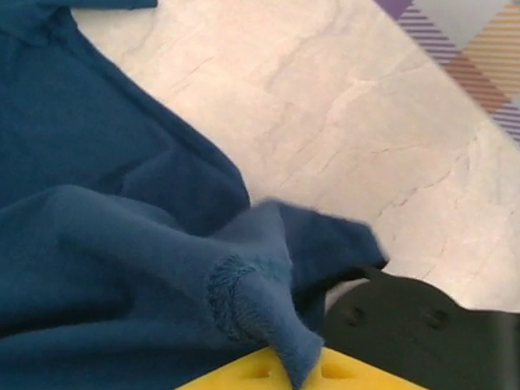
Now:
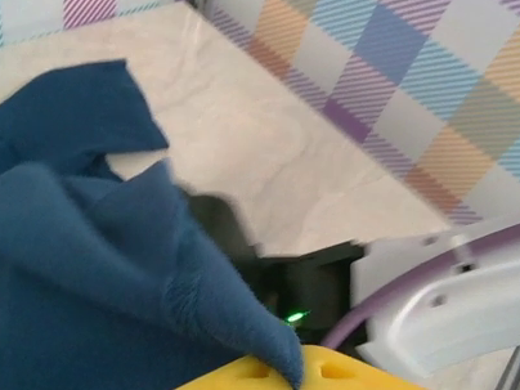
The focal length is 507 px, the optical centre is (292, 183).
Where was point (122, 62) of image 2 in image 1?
out of view
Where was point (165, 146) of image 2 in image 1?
[152, 4]
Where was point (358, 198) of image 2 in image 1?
[394, 89]
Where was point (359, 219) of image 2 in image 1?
[394, 115]
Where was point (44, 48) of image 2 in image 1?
out of view
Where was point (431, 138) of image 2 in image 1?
[488, 19]
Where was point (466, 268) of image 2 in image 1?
moved
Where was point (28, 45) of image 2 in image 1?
out of view
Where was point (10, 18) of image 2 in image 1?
out of view
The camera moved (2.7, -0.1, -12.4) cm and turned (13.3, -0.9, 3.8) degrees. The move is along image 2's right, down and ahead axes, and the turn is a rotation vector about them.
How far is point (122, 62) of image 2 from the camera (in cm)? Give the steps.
In image 1: out of view, so can't triangulate
Depth ≈ 66.6 cm
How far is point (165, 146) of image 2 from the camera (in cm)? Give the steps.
In image 1: (152, 4)
Lens distortion: small
Corrected for the turn = (152, 4) rotated by (-13.3, 0.9, -3.8) degrees = (160, 137)
Shift in y = 137 - 146 = -9 px, too small to triangulate
Depth ≈ 60.3 cm
